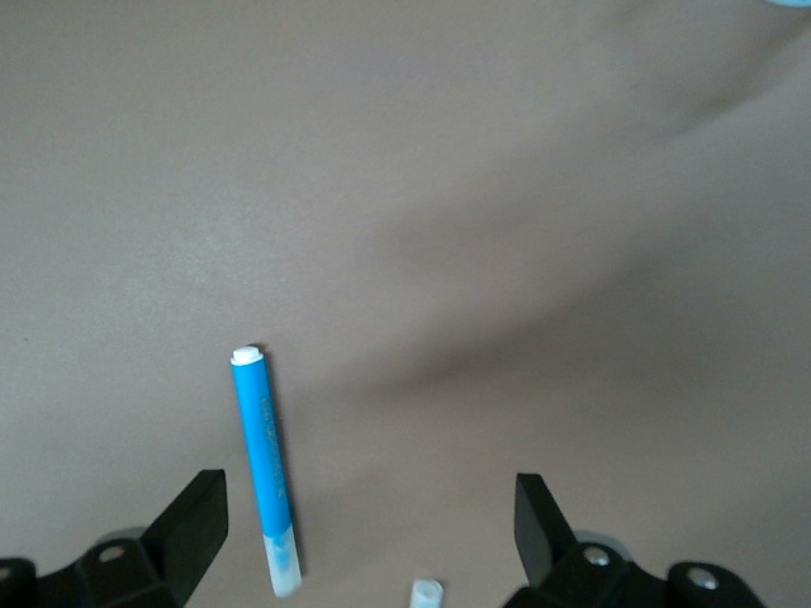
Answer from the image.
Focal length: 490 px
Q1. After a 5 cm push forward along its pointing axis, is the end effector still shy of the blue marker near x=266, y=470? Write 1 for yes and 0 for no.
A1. 1

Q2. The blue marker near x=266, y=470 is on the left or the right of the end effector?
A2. My answer: left.

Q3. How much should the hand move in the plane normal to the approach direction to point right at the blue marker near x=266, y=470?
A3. Move the gripper 5.9 cm to the left and 3.1 cm down.

